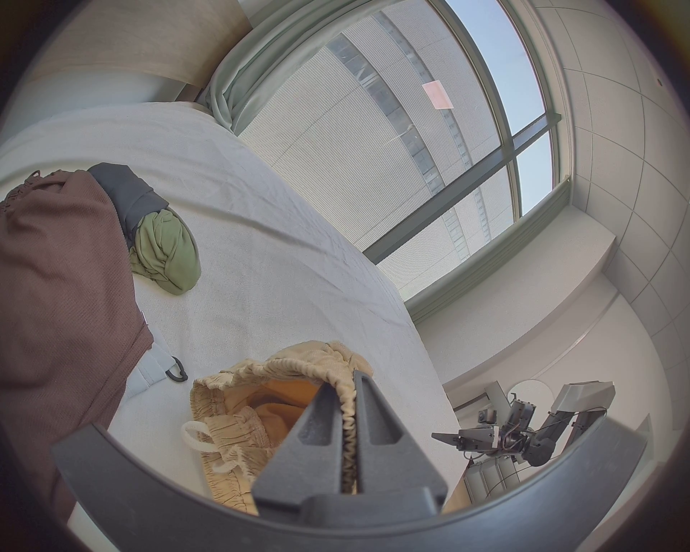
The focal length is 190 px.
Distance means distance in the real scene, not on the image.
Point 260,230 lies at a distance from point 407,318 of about 1.14 meters.
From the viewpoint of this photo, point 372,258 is 1.52 meters away.
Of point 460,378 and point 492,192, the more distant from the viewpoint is point 460,378.
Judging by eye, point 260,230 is 0.47 meters from the camera.
